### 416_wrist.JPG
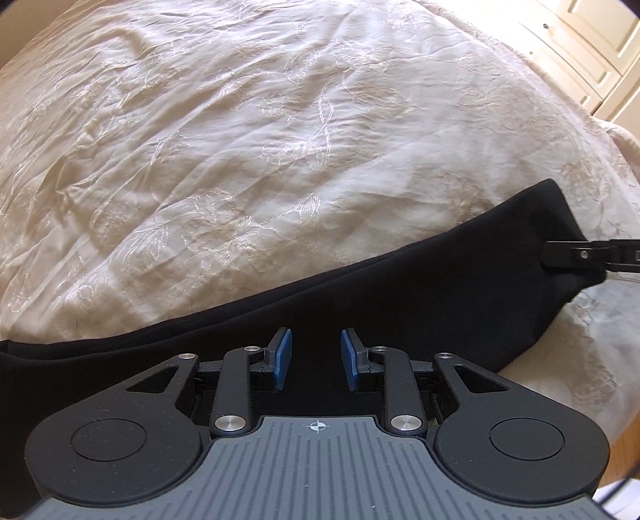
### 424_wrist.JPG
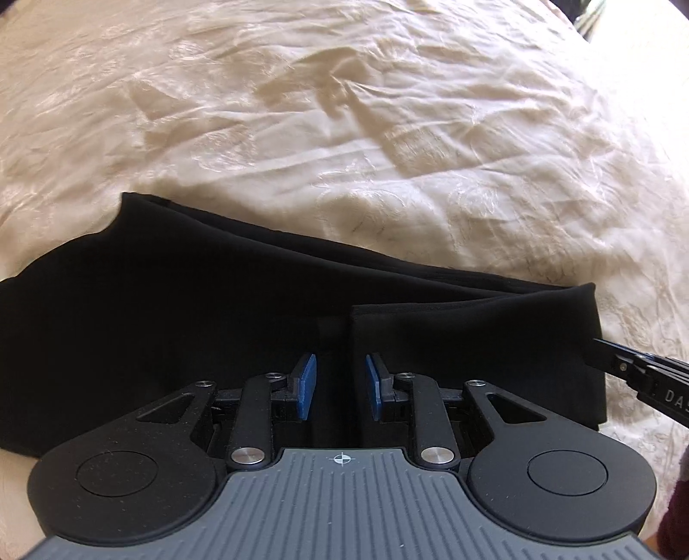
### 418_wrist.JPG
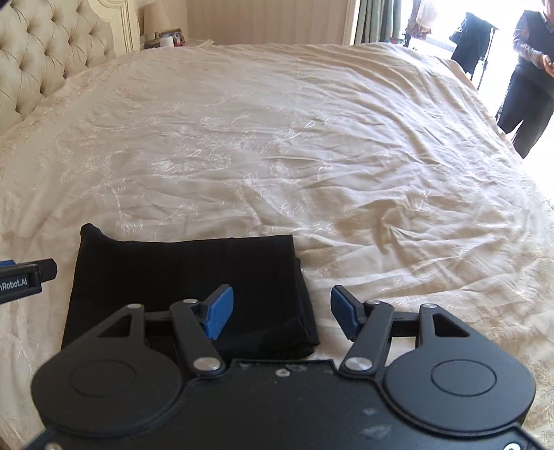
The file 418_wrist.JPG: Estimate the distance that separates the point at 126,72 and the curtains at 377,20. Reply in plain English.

Straight-line distance, the point at 126,72 to the curtains at 377,20: 212.3 cm.

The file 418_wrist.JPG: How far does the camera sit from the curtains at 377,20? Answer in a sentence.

The curtains at 377,20 lie at roughly 165.8 cm from the camera.

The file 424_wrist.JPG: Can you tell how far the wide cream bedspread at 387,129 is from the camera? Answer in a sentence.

From where the picture was taken, the wide cream bedspread at 387,129 is about 25.9 cm away.

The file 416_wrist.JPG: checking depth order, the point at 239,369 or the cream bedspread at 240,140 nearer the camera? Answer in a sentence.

Depth-wise, of the point at 239,369 and the cream bedspread at 240,140, the nearer is the point at 239,369.

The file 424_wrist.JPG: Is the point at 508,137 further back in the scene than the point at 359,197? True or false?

True

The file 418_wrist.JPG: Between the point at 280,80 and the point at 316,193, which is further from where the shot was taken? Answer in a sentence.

From the camera's viewpoint, the farther of the point at 316,193 and the point at 280,80 is the point at 280,80.

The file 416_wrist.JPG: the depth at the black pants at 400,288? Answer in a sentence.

The black pants at 400,288 appear at a camera distance of 19.3 cm.

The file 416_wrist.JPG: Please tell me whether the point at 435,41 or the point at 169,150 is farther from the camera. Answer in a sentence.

Of the point at 435,41 and the point at 169,150, the more remote from the camera is the point at 435,41.

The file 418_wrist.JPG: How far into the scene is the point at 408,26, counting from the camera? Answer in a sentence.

The point at 408,26 has a depth from the camera of 144.8 cm.

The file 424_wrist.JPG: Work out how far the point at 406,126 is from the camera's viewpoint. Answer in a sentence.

The distance between the lens and the point at 406,126 is 26.1 cm.

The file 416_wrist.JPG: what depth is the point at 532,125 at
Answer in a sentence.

The camera is separated from the point at 532,125 by 24.3 cm.

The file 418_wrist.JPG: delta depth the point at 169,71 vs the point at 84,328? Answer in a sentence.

From the viewpoint, the point at 169,71 is farther than the point at 84,328 by approximately 61.0 cm.

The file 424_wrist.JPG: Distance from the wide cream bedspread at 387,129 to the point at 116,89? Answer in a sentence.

The direct distance between the point at 116,89 and the wide cream bedspread at 387,129 works out to 31.1 cm.

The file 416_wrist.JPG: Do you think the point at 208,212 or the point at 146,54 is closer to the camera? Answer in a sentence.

Of the point at 208,212 and the point at 146,54, the camera is closer to the point at 208,212.

